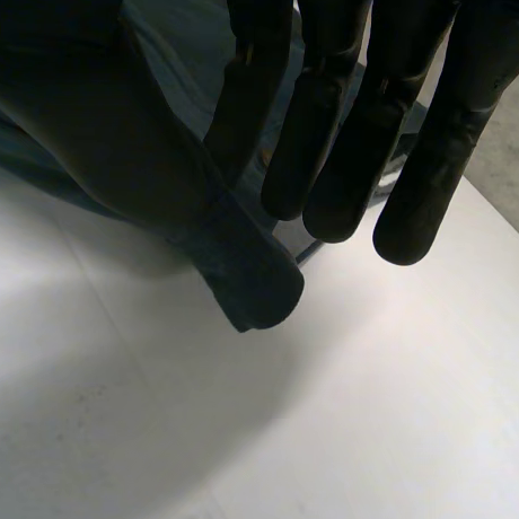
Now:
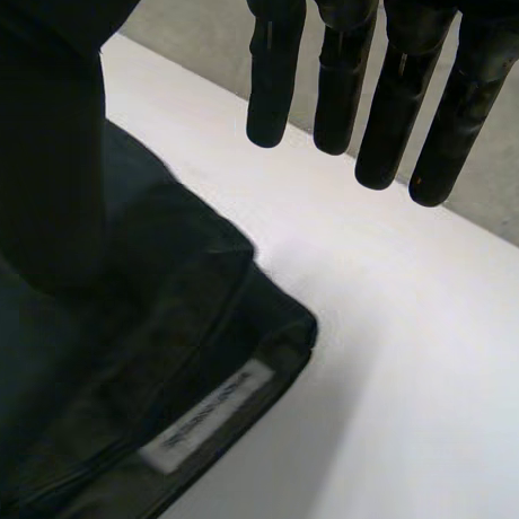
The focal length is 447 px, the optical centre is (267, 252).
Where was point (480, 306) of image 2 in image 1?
out of view
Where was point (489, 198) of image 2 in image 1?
out of view
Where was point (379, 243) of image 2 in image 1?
[478, 259]
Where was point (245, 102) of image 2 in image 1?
hidden
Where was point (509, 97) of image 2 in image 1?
out of view
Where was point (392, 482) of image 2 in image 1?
[452, 448]
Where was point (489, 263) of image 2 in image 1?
out of view
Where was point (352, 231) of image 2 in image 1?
[456, 239]
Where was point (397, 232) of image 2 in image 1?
[496, 259]
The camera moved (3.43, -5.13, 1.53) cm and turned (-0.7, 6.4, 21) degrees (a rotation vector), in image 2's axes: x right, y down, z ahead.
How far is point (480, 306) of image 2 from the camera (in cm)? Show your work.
Same point in image 1: out of view, so can't triangulate
Depth ≈ 38.4 cm
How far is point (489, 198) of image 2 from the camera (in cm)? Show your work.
Same point in image 1: out of view, so can't triangulate
Depth ≈ 53.9 cm
